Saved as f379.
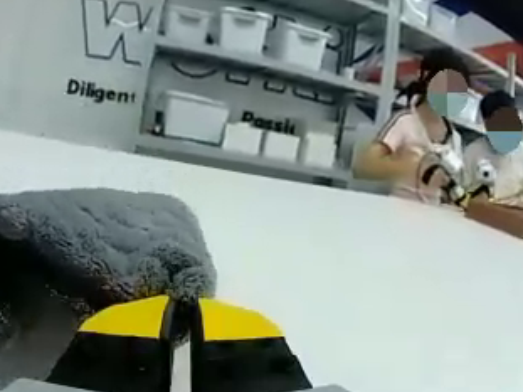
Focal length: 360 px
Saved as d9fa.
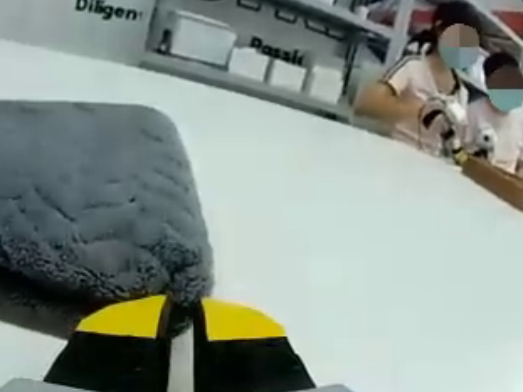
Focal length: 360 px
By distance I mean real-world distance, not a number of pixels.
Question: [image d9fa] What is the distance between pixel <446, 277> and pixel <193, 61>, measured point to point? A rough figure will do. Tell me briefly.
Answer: It's about 2.0 m.

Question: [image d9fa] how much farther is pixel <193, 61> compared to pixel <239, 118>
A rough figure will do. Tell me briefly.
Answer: By about 1.4 m.

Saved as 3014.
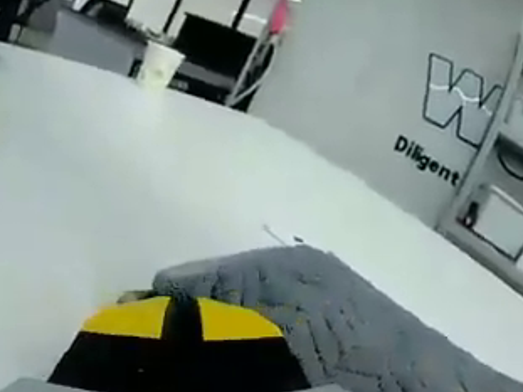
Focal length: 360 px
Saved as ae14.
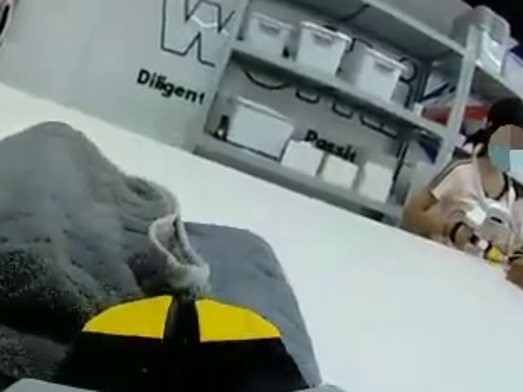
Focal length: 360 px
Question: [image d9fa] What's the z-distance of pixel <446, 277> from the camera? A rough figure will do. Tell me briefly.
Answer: The depth is 0.3 m.

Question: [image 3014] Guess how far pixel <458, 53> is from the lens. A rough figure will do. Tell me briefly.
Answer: Roughly 2.1 m from the viewpoint.

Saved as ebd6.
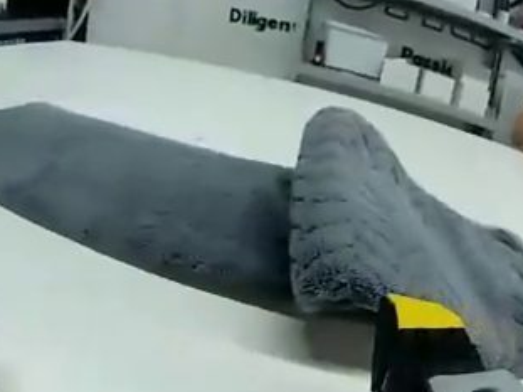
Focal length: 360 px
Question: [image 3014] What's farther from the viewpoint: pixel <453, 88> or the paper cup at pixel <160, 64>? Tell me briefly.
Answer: Pixel <453, 88> lies farther out.

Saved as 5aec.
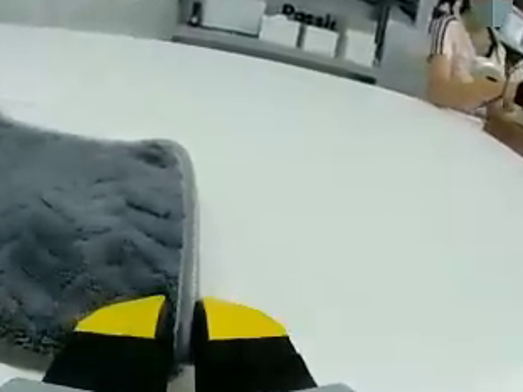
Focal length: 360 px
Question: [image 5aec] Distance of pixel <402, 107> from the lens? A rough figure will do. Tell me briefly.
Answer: The depth is 0.8 m.

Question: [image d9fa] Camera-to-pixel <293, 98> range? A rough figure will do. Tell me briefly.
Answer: Roughly 2.2 m from the viewpoint.

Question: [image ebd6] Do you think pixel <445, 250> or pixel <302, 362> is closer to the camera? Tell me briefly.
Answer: The nearer one is pixel <302, 362>.

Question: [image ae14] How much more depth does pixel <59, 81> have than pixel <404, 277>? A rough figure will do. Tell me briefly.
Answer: Depth difference is 1.7 m.

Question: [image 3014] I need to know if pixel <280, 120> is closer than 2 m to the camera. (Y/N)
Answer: N.

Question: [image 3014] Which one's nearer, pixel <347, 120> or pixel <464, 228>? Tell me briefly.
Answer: The nearer one is pixel <464, 228>.

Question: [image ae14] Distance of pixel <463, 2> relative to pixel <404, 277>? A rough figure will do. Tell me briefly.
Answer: Estimated: 3.2 m.

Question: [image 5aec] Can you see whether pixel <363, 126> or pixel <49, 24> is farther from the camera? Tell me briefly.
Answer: Pixel <49, 24> is deeper.

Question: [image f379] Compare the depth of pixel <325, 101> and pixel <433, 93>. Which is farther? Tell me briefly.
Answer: Pixel <325, 101> is further.

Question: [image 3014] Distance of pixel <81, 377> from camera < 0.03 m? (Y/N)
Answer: N.

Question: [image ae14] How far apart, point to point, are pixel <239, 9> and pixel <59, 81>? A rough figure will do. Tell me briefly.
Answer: Close to 1.5 m.

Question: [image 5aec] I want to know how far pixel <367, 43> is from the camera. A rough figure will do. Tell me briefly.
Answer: The camera is 2.2 m from pixel <367, 43>.

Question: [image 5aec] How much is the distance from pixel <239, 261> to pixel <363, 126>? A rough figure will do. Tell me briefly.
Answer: approx 0.4 m

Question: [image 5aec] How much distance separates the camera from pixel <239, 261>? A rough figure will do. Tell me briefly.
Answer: Roughly 0.2 m.

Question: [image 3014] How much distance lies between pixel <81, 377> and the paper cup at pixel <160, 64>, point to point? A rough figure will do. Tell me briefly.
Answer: Approximately 0.6 m.

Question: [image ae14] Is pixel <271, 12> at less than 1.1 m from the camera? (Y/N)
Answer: N.

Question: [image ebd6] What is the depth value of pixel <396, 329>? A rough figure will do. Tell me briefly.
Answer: Around 0.1 m.

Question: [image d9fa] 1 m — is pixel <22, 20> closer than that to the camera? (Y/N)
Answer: N.

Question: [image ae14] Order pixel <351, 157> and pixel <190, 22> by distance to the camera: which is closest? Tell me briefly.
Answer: That's pixel <190, 22>.

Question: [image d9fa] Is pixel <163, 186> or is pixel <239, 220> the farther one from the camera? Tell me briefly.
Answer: That's pixel <239, 220>.

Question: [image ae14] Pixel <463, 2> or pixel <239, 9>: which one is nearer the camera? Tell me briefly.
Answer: Pixel <239, 9> is closer.

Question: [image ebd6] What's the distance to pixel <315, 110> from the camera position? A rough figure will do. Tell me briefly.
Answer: It's roughly 0.7 m from the lens.

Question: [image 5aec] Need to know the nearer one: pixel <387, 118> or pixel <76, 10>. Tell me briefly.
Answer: That would be pixel <387, 118>.

